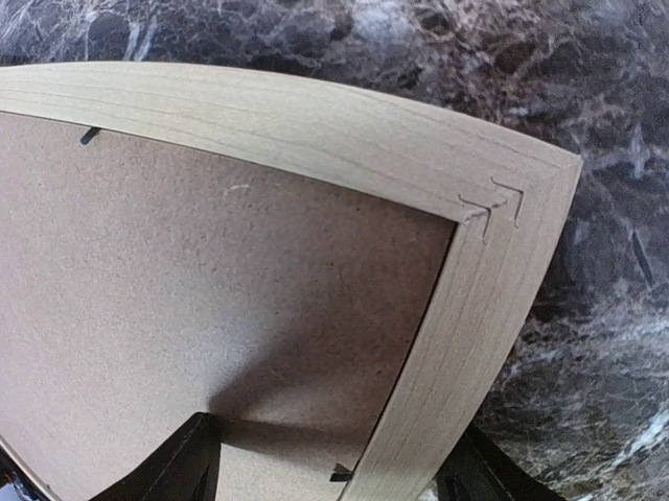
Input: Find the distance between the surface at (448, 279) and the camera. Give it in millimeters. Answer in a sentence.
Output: The estimated depth of the surface at (448, 279) from the camera is 69 mm.
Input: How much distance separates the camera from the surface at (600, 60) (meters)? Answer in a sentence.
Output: The surface at (600, 60) sits 0.060 m from the camera.
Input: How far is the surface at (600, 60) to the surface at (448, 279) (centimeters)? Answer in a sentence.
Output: The direct distance between the surface at (600, 60) and the surface at (448, 279) works out to 6.7 cm.
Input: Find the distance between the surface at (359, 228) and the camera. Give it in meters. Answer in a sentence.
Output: Measured from the camera, the surface at (359, 228) is 0.081 m away.
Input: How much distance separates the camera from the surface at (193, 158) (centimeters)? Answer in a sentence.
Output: From where the picture was taken, the surface at (193, 158) is about 8.7 cm away.
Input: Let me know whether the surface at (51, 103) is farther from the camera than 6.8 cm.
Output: Yep
